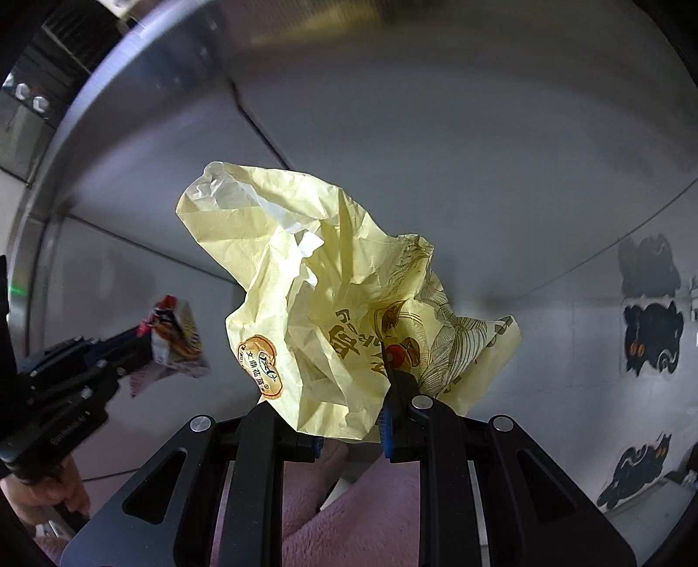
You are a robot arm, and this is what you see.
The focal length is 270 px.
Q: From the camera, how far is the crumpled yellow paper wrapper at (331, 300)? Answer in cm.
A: Approx. 8.3 centimeters
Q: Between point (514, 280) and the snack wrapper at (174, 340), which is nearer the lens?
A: The snack wrapper at (174, 340)
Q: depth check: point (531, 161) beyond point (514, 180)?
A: No
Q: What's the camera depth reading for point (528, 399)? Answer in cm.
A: Approx. 63.0 centimeters
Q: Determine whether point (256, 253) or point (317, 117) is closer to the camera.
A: Point (256, 253)
